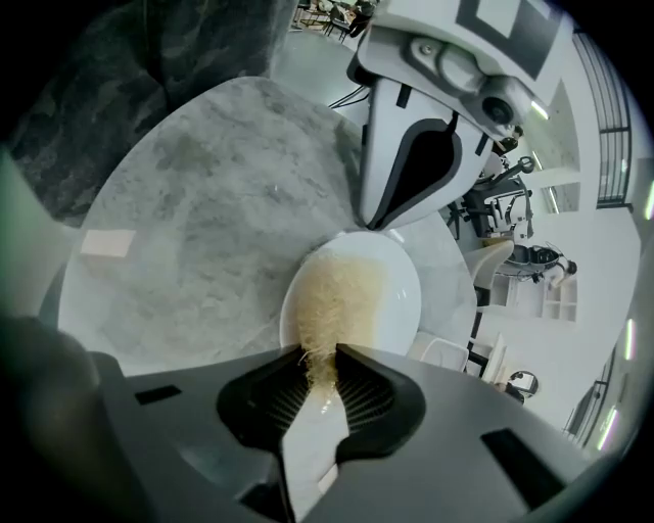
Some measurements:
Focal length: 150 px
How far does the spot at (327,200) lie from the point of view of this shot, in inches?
5.0 in
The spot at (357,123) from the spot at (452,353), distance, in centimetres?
39.0 cm
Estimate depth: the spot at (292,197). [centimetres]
11.4 cm
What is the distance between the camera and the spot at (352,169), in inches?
5.4 in
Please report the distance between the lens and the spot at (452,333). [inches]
9.4 in
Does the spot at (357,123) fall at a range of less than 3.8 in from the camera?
no
